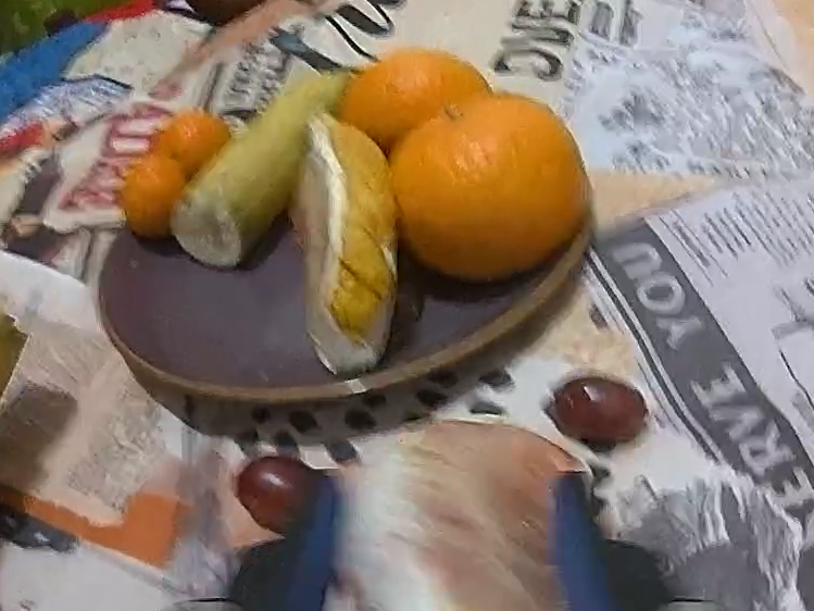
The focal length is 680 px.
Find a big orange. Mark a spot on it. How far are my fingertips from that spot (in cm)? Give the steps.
Where the fingertips would meet: pixel (445, 516), depth ≈ 12.9 cm
Big orange: pixel (492, 195), depth ≈ 20.2 cm
Ahead = object depth − fingertip depth = 20.2 − 12.9 = 7.3 cm
Right of the fingertips ≈ 1.5 cm
Down from the fingertips ≈ -7.8 cm
Total distance = √(ahead² + right² + down²) = √(7.3² + 1.5² + (-7.8)²) = 10.8 cm
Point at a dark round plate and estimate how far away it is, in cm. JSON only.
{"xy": [202, 332], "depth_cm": 23.3}
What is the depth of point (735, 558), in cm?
15.4
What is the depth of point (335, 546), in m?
0.100
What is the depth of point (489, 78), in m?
0.364
